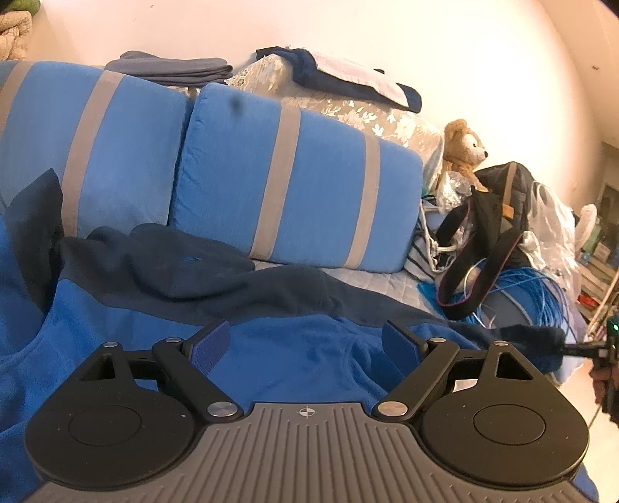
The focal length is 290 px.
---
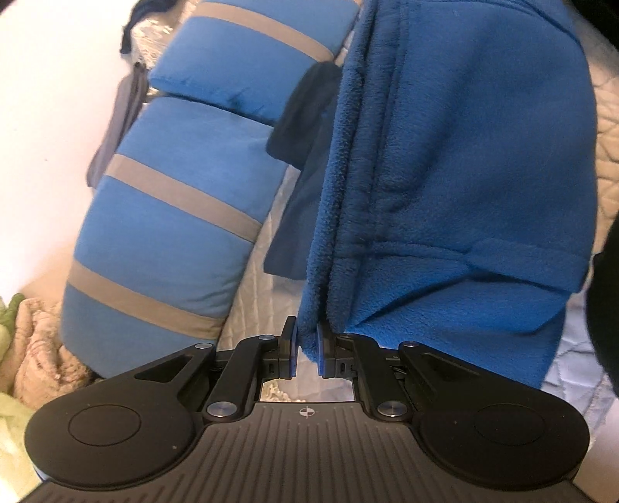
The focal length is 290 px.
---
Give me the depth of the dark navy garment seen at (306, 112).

0.375 metres

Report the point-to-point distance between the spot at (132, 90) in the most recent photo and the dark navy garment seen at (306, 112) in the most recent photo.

0.395 metres

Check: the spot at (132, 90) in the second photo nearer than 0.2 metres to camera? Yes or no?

No

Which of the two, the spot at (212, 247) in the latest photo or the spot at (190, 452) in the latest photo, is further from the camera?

The spot at (212, 247) in the latest photo

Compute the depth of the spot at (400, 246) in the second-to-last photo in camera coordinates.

0.701 metres

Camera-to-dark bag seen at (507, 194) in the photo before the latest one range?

0.943 metres

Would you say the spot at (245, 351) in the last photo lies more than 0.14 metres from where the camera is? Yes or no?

No

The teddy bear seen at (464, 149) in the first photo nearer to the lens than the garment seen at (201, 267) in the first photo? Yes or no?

No

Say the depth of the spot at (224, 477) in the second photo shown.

0.039 metres

